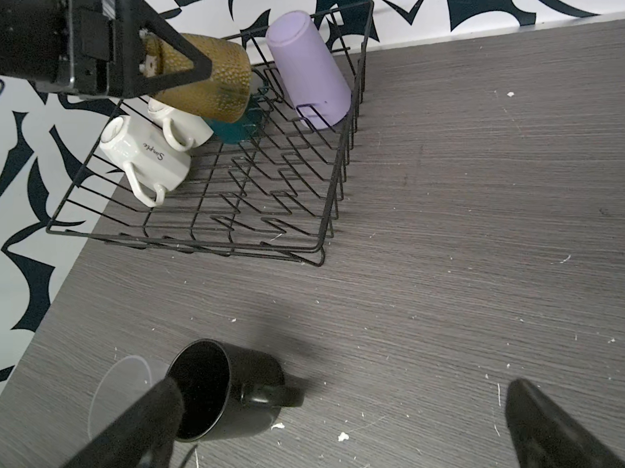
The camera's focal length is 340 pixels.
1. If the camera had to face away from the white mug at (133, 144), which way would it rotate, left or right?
right
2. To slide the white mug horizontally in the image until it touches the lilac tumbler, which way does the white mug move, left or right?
right
